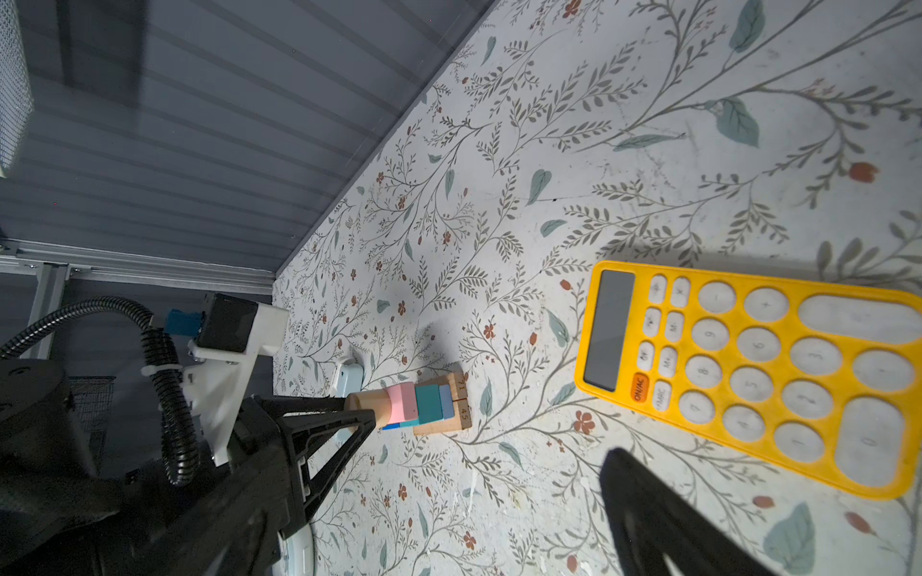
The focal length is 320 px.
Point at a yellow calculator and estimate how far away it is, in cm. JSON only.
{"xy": [748, 379], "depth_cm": 16.6}
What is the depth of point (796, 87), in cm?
17.3
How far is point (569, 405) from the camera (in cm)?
24.5
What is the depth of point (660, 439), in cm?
20.2
